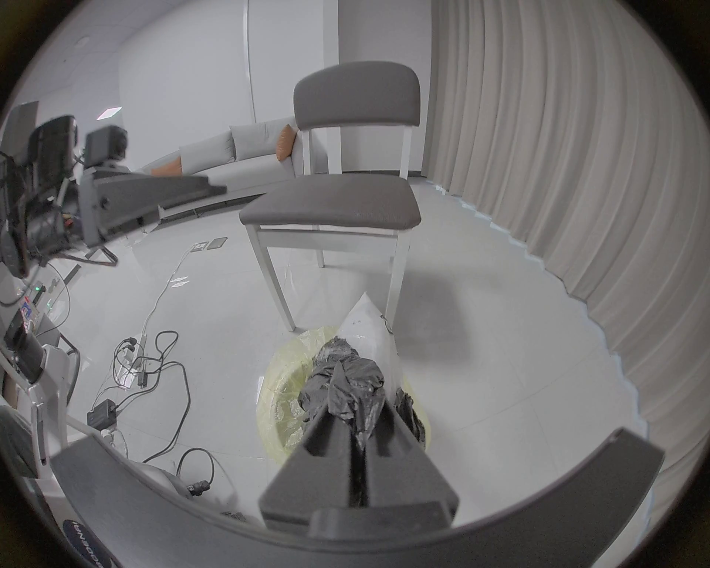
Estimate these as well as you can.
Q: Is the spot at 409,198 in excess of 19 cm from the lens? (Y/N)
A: Y
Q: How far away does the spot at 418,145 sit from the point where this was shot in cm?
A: Roughly 203.6 cm from the viewpoint.
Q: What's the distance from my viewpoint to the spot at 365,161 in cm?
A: Around 215.0 cm.
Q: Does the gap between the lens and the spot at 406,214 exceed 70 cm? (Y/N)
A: N
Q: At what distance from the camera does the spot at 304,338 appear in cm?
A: Its depth is about 35.2 cm.
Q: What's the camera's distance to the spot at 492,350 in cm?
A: Roughly 55.9 cm from the viewpoint.
